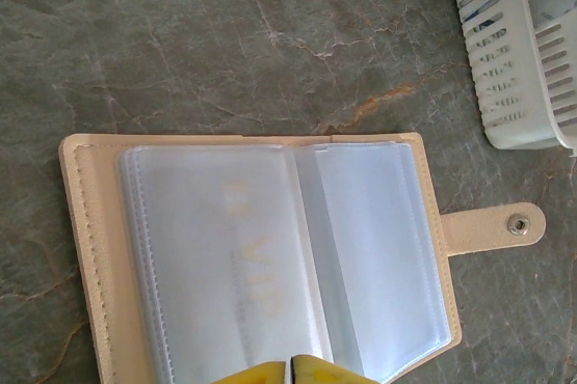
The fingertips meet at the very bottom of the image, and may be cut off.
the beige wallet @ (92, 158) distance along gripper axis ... 3.5 centimeters
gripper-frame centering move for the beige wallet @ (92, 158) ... 5.3 centimeters to the left and 4.2 centimeters up
